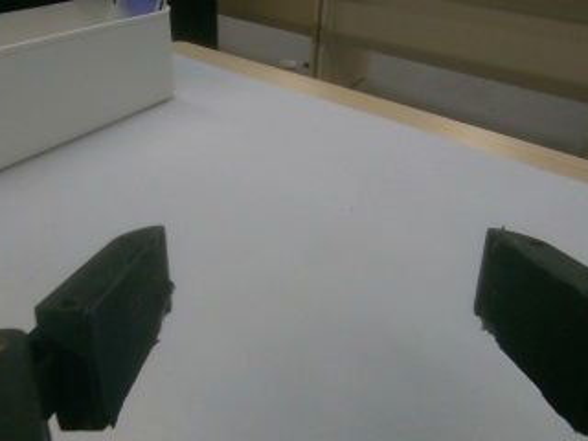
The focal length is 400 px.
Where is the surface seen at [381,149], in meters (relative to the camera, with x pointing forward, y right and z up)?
(0.395, 0.086, 0.070)

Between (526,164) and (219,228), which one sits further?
(526,164)

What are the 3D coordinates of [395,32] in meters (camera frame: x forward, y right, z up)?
(1.629, 0.415, 0.768)

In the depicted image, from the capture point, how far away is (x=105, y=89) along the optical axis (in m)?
0.377

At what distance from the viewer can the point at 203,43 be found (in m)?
1.398

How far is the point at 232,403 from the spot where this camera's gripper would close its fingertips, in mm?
128

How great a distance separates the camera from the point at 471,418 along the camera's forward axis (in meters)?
0.201

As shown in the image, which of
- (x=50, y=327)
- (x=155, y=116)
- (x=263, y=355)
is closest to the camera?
(x=50, y=327)

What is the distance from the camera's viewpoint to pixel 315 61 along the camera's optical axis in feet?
6.190

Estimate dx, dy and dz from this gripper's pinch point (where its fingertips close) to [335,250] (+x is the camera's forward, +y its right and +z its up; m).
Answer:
(0.173, 0.023, -0.015)

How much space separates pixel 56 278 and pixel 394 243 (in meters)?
0.231

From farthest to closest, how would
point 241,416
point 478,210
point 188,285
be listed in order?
point 478,210, point 188,285, point 241,416

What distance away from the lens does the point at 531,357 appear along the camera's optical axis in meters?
0.082

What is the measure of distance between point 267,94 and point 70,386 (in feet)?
1.487

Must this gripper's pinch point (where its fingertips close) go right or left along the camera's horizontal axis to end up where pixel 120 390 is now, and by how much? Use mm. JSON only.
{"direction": "left", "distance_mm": 37}

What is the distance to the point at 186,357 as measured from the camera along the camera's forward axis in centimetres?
21.7

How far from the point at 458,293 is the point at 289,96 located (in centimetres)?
31.1

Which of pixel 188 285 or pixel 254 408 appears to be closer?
pixel 254 408

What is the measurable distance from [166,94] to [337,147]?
20.4 centimetres

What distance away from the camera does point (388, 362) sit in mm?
222

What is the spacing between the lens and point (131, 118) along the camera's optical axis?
16.35 inches

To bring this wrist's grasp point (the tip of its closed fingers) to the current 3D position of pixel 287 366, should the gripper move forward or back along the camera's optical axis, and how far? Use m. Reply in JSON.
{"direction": "forward", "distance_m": 0.104}

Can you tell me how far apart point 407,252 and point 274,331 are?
115 mm

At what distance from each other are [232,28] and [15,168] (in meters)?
2.552

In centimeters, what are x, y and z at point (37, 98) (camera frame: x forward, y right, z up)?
(32.9, -21.5, 10.3)

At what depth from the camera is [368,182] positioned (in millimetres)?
350

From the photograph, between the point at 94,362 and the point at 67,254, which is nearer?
the point at 94,362
